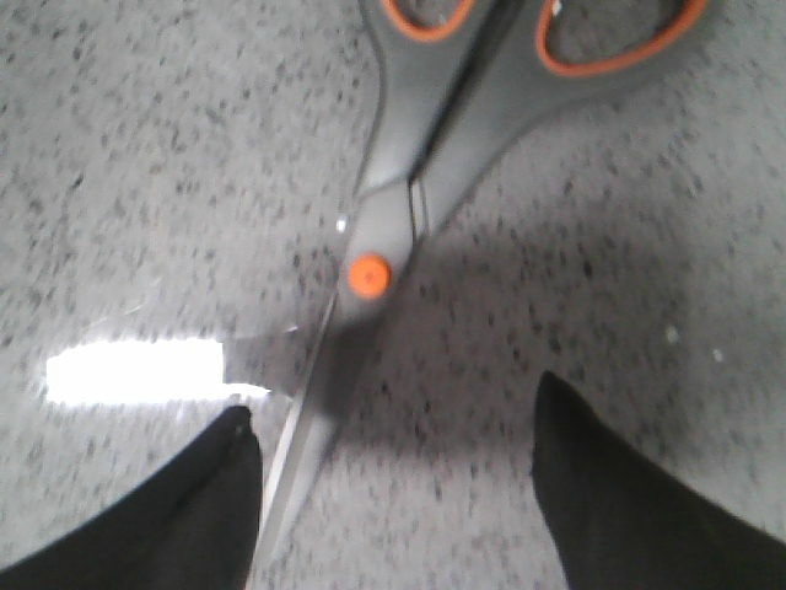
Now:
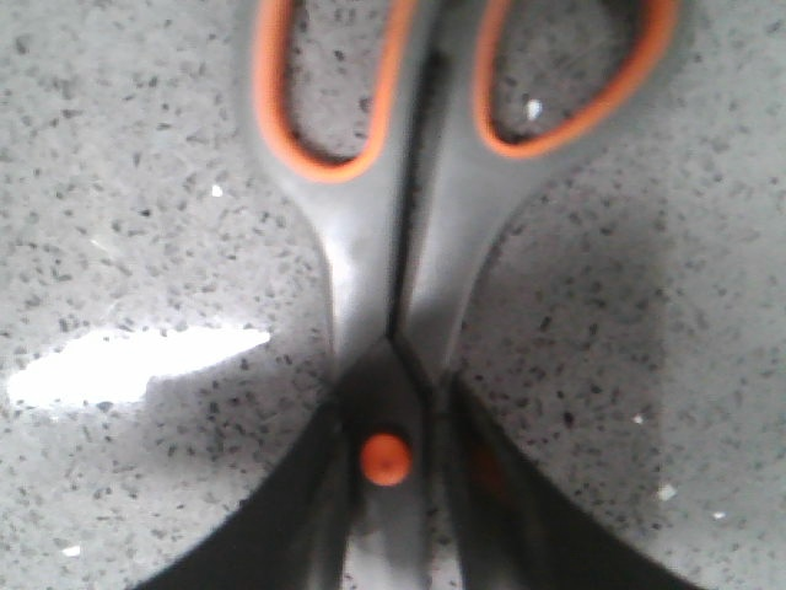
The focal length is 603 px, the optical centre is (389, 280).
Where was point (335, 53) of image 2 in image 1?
out of view
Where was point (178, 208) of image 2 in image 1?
[272, 90]
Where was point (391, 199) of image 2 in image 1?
[444, 77]
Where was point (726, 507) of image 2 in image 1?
[726, 347]
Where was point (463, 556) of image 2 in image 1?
on the gripper
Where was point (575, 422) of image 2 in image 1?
[595, 272]
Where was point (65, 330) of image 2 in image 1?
[180, 191]
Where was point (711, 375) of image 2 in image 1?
[710, 232]
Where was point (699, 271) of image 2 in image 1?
[699, 142]
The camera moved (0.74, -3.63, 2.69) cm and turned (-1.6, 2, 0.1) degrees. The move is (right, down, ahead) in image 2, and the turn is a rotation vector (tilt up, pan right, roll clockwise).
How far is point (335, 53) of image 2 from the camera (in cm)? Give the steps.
Match in image 1: out of view, so can't triangulate
Depth ≈ 11.6 cm
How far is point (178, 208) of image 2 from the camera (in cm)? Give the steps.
Match in image 1: (272, 90)
Lens distortion: small
Corrected for the turn = (272, 90) rotated by (1.6, -2, -0.1) degrees = (248, 70)
Disparity in y = 70 - 208 = -138 px
Pixels from centre = 70 - 280 = -210 px
Depth = (focal length * move down - pixels from centre * move ahead) / disparity = (603 * (-3.63) - (-210) * 2.69) / (-138) = (-2188.89 - (-564.9)) / (-138) = -1623.99 / (-138) = 11.8 cm
